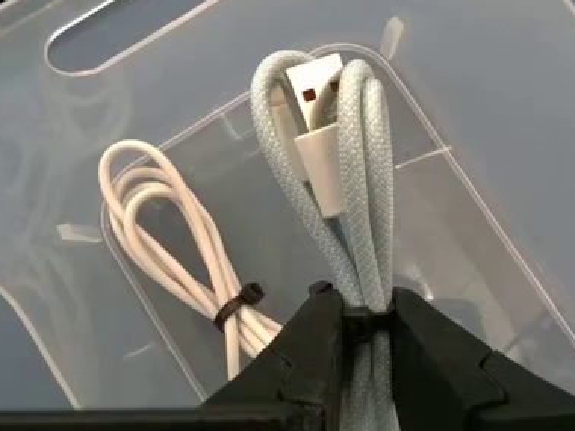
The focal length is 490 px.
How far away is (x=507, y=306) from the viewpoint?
18.3 centimetres

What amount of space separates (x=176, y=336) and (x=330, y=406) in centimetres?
13.2

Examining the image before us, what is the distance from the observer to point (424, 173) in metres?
0.194

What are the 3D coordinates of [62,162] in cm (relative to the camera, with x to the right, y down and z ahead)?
(-8.9, -2.1, 20.2)

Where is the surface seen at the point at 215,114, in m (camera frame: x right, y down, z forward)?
(-0.029, -0.041, 0.203)

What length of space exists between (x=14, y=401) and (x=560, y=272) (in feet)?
0.716

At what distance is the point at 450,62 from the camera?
20.2cm

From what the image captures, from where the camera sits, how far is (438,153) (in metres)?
0.196

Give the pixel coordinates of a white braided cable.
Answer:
(332,142)

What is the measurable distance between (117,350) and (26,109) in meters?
0.104

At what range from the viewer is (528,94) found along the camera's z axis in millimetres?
196

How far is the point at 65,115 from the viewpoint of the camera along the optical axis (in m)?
0.205

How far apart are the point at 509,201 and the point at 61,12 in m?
0.201

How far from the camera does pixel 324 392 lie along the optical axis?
6.2 cm

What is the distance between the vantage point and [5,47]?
21.2 centimetres
